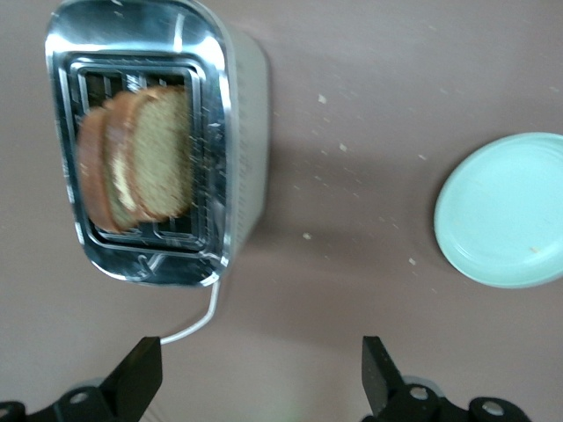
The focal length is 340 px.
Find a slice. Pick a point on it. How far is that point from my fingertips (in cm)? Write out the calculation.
Where the fingertips would meet: pixel (263, 343), depth ≈ 16.4 cm
Slice: pixel (106, 211), depth ≈ 26.8 cm
Ahead = object depth - fingertip depth = 26.8 - 16.4 = 10.4 cm
Right of the fingertips ≈ -13.0 cm
Down from the fingertips ≈ -6.5 cm
Straight-line distance = √(ahead² + right² + down²) = √(10.4² + (-13.0)² + (-6.5)²) = 17.9 cm
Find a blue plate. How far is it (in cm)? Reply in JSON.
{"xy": [499, 207], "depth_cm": 42.8}
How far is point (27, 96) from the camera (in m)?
0.466
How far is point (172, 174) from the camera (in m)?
0.286
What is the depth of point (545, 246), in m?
0.437
